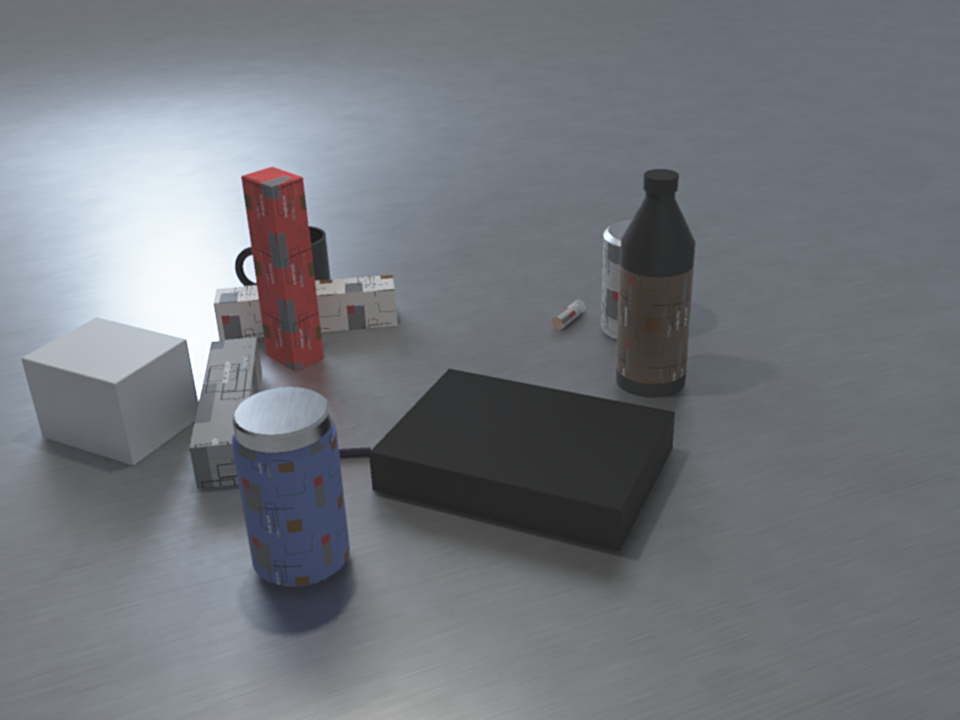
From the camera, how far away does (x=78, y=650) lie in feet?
2.332

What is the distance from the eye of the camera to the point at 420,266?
1264 millimetres

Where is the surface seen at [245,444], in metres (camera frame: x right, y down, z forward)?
(-0.157, 0.057, 0.707)

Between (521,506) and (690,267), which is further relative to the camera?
(690,267)

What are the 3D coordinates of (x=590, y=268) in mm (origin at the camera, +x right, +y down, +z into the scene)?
(130, -108, 1243)

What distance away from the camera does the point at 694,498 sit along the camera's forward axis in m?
0.839

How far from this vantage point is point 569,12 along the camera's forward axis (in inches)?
103.72

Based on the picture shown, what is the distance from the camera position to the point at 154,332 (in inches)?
37.26

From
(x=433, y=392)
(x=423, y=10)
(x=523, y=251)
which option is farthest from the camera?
(x=423, y=10)

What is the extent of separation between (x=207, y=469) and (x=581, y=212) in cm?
71.0

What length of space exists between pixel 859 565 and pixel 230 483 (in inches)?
19.51

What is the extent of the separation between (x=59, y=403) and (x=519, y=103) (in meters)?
1.184

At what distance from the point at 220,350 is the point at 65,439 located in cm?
15.9

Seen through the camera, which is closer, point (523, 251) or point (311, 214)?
point (523, 251)

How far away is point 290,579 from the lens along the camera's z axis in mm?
750

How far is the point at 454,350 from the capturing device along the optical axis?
1.072 meters

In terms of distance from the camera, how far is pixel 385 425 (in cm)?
95.0

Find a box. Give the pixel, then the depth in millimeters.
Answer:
(113, 389), 870 millimeters
